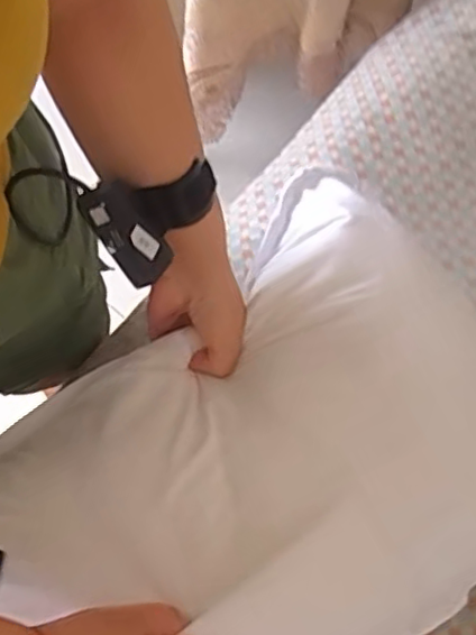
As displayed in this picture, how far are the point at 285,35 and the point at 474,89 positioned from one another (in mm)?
340

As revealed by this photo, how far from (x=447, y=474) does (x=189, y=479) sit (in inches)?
7.03

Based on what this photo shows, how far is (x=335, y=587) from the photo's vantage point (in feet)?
1.659

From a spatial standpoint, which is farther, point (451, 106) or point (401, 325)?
point (451, 106)

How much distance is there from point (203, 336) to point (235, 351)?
0.028m

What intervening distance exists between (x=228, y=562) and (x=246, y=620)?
0.043 metres

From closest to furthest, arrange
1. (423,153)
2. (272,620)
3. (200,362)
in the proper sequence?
(272,620) → (200,362) → (423,153)

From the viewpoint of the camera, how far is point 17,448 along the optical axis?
1.768 ft

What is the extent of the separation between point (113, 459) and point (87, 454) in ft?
0.077

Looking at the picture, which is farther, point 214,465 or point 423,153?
point 423,153

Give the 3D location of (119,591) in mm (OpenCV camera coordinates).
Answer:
(-79, 181, 457)

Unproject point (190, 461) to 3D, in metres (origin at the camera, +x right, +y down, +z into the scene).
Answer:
(-0.036, 0.104, 0.505)

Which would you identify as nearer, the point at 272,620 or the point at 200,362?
the point at 272,620

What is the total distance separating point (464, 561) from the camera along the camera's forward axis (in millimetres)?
540

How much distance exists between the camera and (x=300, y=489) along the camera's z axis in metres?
0.501

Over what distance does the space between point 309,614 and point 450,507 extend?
0.411ft

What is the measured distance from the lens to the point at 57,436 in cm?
53.5

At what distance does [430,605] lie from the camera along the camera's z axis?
55.7 centimetres

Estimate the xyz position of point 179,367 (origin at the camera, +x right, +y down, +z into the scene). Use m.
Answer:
(-0.047, 0.039, 0.538)

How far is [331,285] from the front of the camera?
1.769 ft

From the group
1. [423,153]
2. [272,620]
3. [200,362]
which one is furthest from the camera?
[423,153]

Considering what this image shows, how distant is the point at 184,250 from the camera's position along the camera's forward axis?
0.500 metres

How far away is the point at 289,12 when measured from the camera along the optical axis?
3.324ft
